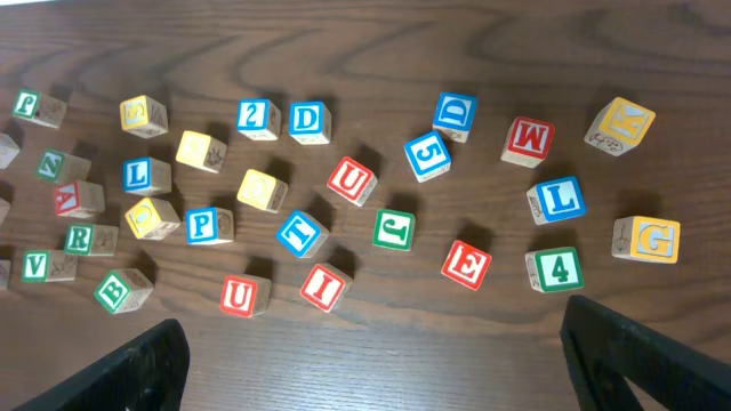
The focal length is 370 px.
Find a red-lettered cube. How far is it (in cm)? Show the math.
Pixel: (465, 267)
Endpoints: (448, 256), (484, 273)
Size in the image = √((484 − 448)² + (273 − 256)²) = 40 px
Physical size ≈ 3.0 cm
Distance from the camera = focal length × physical size / size in the image = 370 × 3.0 / 40 = 27.8 cm
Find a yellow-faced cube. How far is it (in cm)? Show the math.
Pixel: (201, 150)
Endpoints: (197, 166), (206, 135)
Size in the image = √((206 − 197)² + (166 − 135)²) = 32 px
Physical size ≈ 3.1 cm
Distance from the camera = focal length × physical size / size in the image = 370 × 3.1 / 32 = 35.8 cm
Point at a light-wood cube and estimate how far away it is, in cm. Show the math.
Pixel: (153, 220)
Endpoints: (140, 201), (164, 237)
Size in the image = √((164 − 140)² + (237 − 201)²) = 43 px
Physical size ≈ 4.1 cm
Distance from the camera = focal length × physical size / size in the image = 370 × 4.1 / 43 = 35.3 cm
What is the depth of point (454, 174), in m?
0.327
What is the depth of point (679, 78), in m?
0.305
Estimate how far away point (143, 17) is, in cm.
41.6
